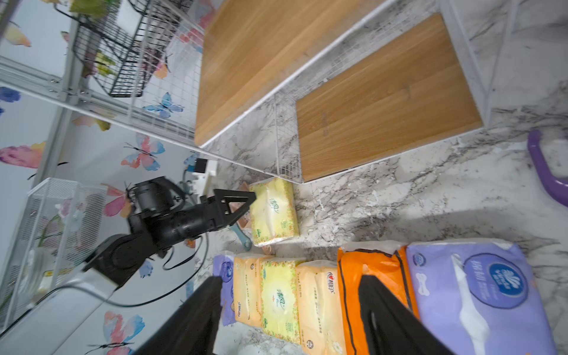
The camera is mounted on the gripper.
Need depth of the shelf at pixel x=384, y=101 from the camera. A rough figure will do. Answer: 34 centimetres
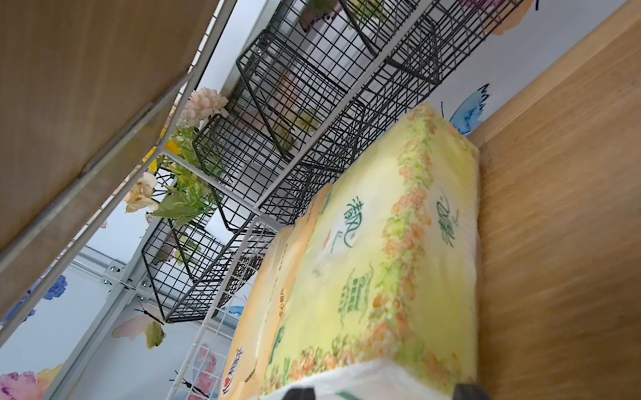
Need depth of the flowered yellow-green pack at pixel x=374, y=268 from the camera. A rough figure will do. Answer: 13 centimetres
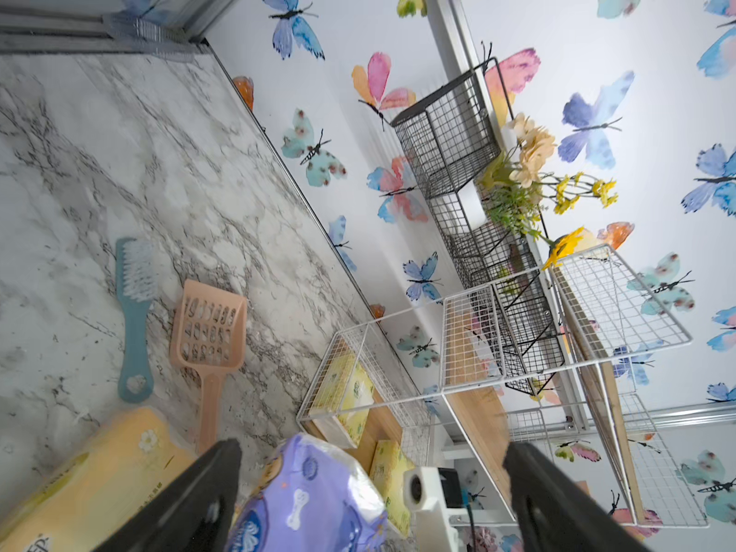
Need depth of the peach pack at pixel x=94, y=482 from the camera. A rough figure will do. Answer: 23 centimetres
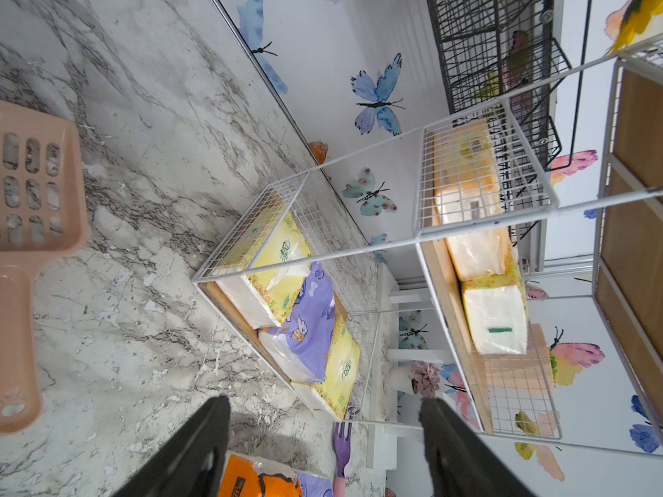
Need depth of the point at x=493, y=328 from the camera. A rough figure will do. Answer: 28 centimetres
